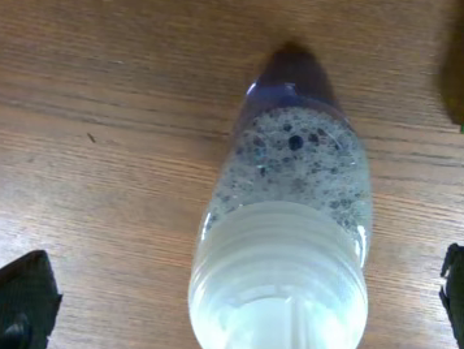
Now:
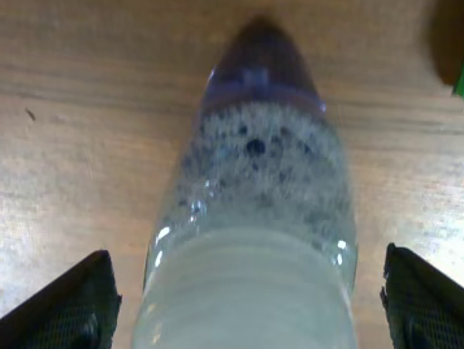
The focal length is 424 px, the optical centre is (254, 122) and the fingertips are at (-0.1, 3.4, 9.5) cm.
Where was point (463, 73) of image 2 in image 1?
out of view
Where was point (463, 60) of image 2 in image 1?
out of view
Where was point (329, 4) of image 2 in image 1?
[352, 51]
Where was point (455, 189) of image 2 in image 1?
out of view
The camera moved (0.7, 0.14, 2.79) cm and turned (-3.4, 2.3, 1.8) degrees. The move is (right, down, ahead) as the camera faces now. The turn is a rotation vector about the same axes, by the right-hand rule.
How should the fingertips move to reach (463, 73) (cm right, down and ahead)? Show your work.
In image 1: out of view, so can't triangulate
Depth by eye ≈ 16.8 cm
Right of the camera = (x - centre x) × depth / focal length = (463 - 254) × 16.8 / 424 = 8.3 cm
Down from the camera = (y - centre y) × depth / focal length = (73 - 122) × 16.8 / 424 = -1.9 cm
From the fingertips = (right, down, depth) - fingertips = (8.3, -1.9, 16.8) - (-0.1, 3.4, 9.5) = (8.4, -5.3, 7.3) cm
Would the fingertips close on that exact spot? no
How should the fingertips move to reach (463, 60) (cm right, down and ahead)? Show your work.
In image 1: out of view, so can't triangulate
Depth by eye ≈ 17.1 cm
Right of the camera = (x - centre x) × depth / focal length = (463 - 254) × 17.1 / 424 = 8.4 cm
Down from the camera = (y - centre y) × depth / focal length = (60 - 122) × 17.1 / 424 = -2.5 cm
From the fingertips = (right, down, depth) - fingertips = (8.4, -2.5, 17.1) - (-0.1, 3.4, 9.5) = (8.5, -5.9, 7.6) cm
Would the fingertips close on that exact spot? no
